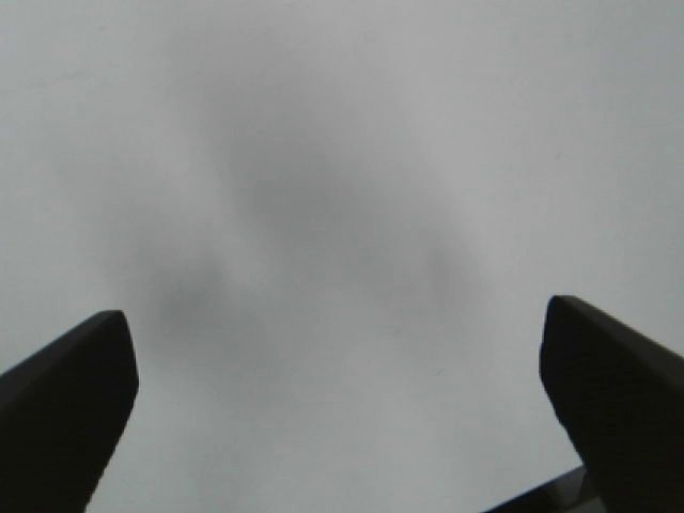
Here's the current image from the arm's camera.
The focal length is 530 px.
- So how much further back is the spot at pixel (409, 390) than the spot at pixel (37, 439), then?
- Approximately 6.7 in
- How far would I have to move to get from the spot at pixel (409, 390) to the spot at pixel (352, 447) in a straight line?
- Approximately 1.5 in
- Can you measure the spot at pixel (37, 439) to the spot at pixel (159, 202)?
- Approximately 6.5 in
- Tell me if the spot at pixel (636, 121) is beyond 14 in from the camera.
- Nope
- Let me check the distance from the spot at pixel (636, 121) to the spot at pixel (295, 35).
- Approximately 7.3 in
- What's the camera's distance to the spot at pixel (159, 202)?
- Approximately 9.4 in
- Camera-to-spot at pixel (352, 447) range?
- Approximately 9.8 in
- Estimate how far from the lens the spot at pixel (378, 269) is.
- Approximately 10.0 in
